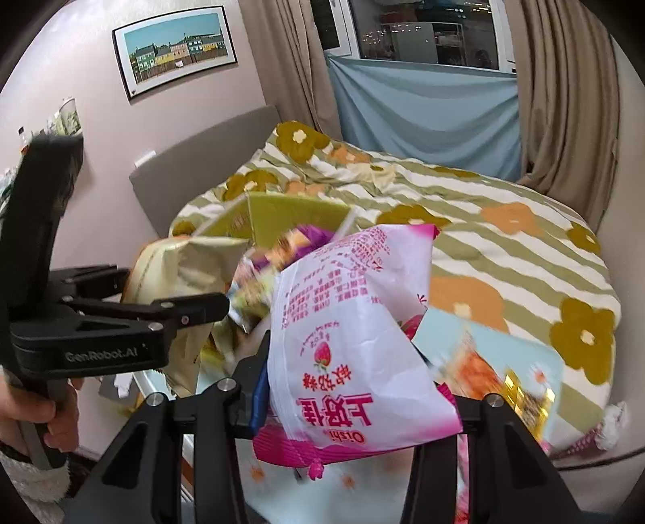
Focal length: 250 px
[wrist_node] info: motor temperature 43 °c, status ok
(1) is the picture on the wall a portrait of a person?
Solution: no, it shows a row of houses
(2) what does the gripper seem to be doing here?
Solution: it's holding up a white and pink snack packet near a green bin of other packets.
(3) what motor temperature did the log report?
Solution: the log reported a motor temperature of 43 °c.
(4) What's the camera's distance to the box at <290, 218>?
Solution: 46.0 cm
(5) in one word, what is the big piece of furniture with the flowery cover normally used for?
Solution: sleeping
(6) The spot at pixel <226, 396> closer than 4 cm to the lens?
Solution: No
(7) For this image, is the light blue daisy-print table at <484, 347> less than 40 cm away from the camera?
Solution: Yes
